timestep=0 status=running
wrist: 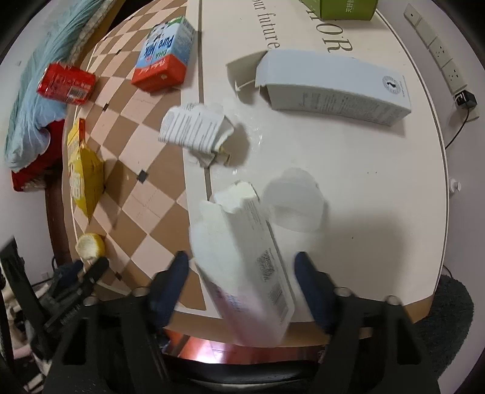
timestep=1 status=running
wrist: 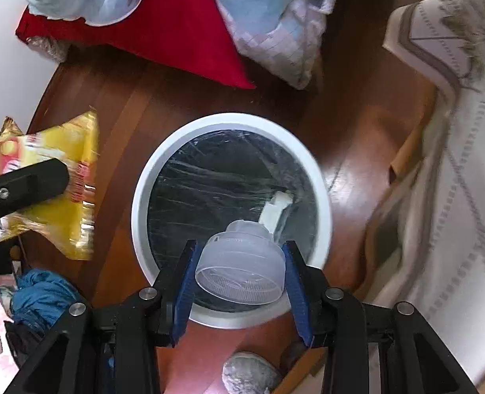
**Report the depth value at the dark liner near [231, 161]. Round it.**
approximately 14 inches

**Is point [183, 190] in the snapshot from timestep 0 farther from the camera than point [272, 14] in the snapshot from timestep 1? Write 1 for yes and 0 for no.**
0

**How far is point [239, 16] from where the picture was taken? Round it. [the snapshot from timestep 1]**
approximately 8 inches

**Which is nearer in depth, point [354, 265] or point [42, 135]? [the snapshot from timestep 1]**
point [42, 135]

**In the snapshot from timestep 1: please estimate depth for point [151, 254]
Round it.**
approximately 12 inches

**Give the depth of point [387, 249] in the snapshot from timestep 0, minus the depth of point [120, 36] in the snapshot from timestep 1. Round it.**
-15 inches

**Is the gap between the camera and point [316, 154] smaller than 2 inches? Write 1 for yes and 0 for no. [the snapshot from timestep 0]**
0

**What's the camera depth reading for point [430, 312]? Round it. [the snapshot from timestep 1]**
approximately 3 inches

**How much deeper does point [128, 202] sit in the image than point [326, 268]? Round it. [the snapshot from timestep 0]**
approximately 2 inches

